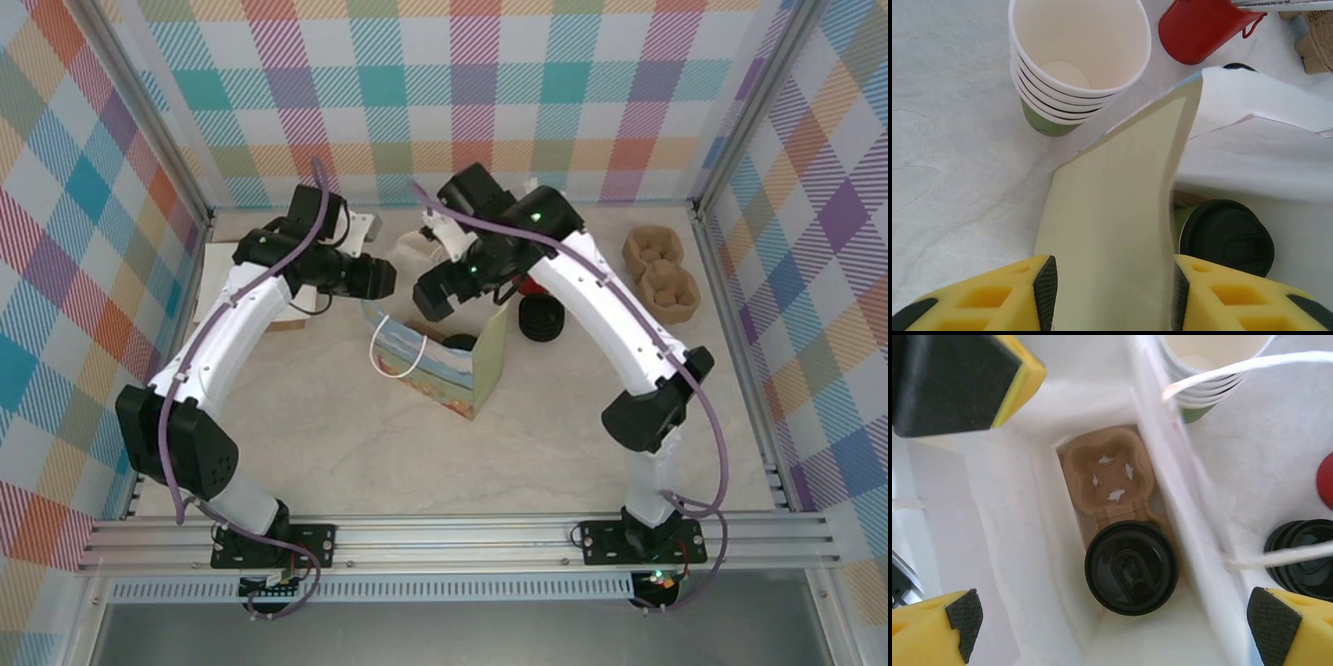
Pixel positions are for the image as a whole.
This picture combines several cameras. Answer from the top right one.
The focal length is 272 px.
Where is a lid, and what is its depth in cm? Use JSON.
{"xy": [1226, 238], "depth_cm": 23.1}
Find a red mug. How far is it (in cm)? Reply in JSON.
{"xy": [1201, 28], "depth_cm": 32.9}
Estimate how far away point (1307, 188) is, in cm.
19.4
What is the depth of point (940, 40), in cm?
29.5
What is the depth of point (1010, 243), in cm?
29.1
